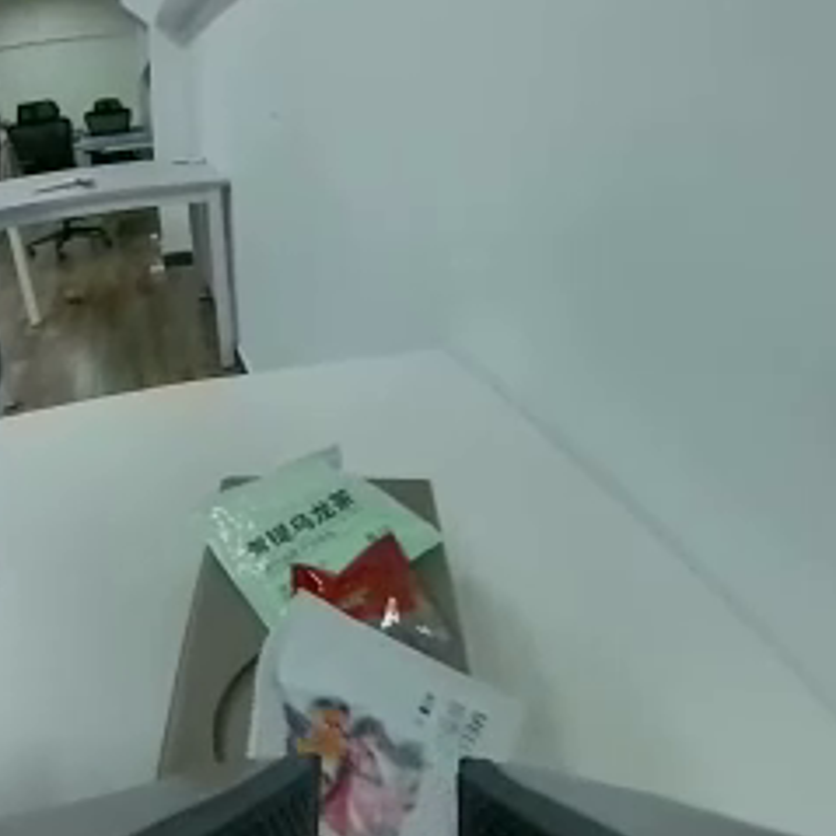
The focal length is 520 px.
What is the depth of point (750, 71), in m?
0.231
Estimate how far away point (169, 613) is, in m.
0.294
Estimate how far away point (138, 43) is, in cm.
339.4
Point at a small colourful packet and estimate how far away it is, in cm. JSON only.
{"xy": [320, 515], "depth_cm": 25.3}
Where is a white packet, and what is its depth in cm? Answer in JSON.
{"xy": [390, 722], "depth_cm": 17.4}
